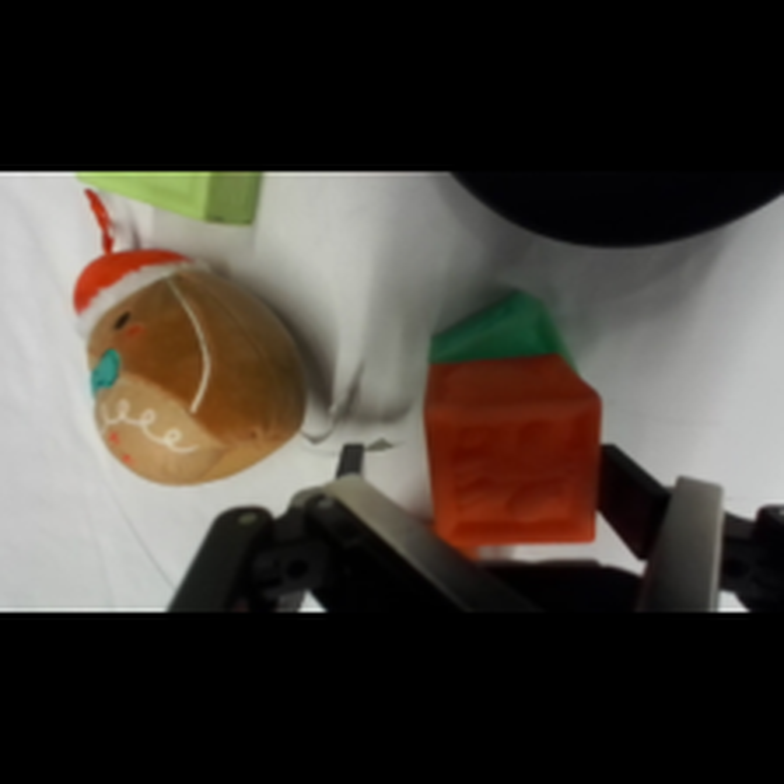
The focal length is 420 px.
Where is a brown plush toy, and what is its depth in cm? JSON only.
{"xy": [197, 379], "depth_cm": 16.3}
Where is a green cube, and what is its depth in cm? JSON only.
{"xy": [215, 197], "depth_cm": 17.9}
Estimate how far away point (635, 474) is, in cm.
11.9
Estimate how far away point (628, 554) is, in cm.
25.8
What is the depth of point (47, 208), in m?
0.230
